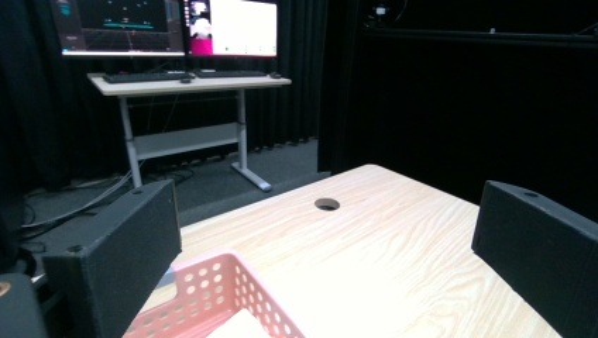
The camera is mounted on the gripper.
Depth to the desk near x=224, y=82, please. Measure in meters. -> 1.7
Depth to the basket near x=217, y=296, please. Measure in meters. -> 0.3
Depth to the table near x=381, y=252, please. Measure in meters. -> 0.5
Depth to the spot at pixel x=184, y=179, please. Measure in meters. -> 2.2
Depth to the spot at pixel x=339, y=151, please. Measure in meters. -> 1.8
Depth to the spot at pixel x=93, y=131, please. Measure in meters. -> 1.9
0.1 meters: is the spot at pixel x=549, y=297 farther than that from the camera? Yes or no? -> no
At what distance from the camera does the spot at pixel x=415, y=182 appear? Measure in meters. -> 0.7
